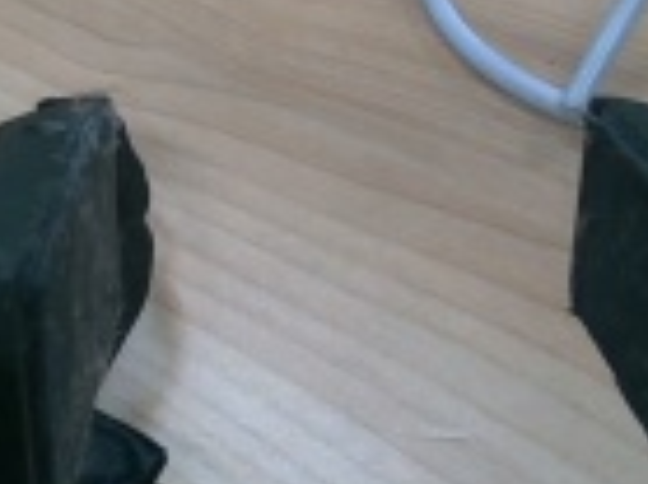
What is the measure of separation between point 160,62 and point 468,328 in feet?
0.33

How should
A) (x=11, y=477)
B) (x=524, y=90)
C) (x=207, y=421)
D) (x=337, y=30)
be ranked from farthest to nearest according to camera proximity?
(x=337, y=30)
(x=524, y=90)
(x=207, y=421)
(x=11, y=477)

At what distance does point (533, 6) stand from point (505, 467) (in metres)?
0.11

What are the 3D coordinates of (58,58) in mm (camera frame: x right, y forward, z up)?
(-65, 241, 45)

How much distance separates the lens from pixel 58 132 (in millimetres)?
91

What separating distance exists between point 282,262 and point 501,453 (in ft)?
0.18

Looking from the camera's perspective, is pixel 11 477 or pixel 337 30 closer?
pixel 11 477

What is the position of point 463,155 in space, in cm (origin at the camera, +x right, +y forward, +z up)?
(2.8, 20.7, 1.8)

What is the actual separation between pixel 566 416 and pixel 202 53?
0.12m

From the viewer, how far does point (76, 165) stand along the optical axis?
85 millimetres

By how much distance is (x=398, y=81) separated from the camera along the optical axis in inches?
8.76

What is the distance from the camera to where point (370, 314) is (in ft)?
0.61

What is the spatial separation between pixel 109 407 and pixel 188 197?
0.05m

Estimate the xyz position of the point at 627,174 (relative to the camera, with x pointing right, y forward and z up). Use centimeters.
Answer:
(2.6, 8.9, 0.6)

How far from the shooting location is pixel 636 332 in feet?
0.29

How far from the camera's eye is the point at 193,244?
0.20m

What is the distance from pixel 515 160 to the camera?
20.4 cm

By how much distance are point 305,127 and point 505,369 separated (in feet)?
0.23

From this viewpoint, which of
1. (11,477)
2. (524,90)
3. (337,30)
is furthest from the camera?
(337,30)

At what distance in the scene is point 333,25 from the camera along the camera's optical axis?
9.30 inches

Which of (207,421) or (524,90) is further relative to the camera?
(524,90)

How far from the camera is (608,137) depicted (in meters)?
0.09
